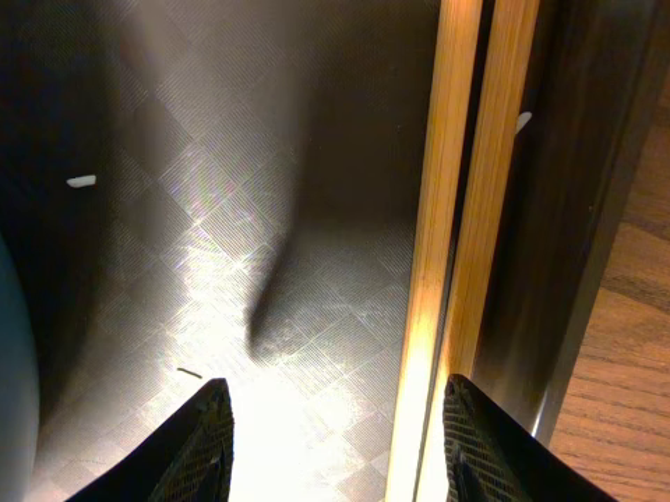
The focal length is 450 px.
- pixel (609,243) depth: 98mm
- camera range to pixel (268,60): 89mm
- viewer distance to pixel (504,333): 106mm
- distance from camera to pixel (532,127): 91mm
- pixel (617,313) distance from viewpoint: 106mm
